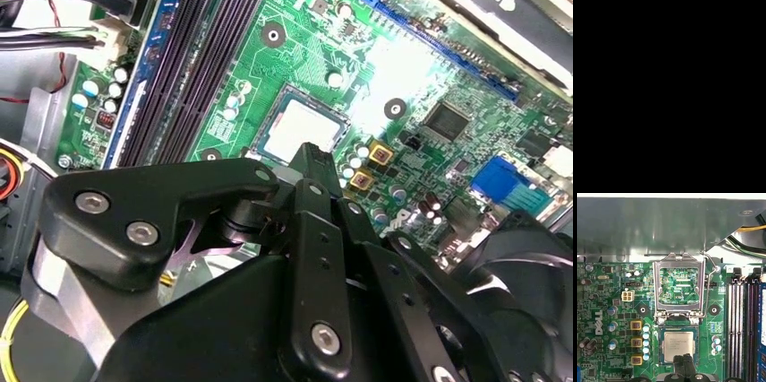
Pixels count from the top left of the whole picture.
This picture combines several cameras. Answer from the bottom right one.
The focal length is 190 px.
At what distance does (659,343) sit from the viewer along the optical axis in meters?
0.203

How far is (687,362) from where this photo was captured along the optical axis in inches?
5.63

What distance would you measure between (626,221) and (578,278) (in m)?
0.137

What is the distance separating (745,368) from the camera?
0.676 feet

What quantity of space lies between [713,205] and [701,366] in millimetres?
181

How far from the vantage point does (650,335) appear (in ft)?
0.670

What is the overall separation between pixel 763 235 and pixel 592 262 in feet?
0.616

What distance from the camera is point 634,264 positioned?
203 millimetres

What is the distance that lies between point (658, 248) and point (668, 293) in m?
0.056

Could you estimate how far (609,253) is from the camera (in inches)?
7.69

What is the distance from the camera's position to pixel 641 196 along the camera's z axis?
0.202ft

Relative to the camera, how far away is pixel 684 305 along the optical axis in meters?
0.202

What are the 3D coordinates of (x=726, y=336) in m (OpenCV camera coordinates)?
(0.058, 0.052, 0.206)

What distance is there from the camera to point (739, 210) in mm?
73

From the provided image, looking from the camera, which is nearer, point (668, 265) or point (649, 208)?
point (649, 208)

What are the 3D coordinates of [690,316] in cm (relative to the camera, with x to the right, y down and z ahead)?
(2.0, 3.0, 20.3)

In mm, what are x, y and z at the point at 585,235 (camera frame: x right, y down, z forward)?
(-53, -32, 119)

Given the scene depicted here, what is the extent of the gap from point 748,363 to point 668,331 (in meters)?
0.091

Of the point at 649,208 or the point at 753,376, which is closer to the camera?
the point at 649,208

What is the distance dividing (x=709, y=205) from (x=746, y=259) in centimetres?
15.8
